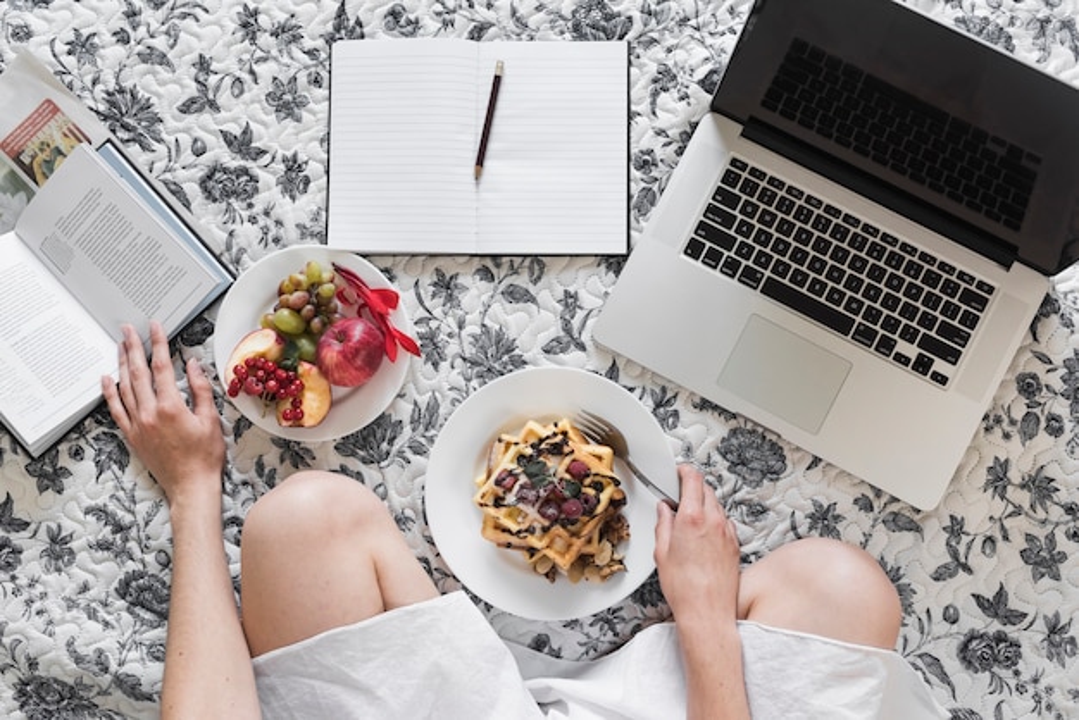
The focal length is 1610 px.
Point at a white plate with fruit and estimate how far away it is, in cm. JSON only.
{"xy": [312, 343], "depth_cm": 154.4}
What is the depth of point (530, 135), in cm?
157.9
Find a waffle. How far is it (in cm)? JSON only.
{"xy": [554, 502], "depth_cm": 148.4}
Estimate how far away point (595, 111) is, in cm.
158.2
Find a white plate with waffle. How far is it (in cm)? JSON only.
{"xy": [471, 464], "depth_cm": 154.2}
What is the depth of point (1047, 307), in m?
1.545
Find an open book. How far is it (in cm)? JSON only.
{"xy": [442, 135], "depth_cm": 158.2}
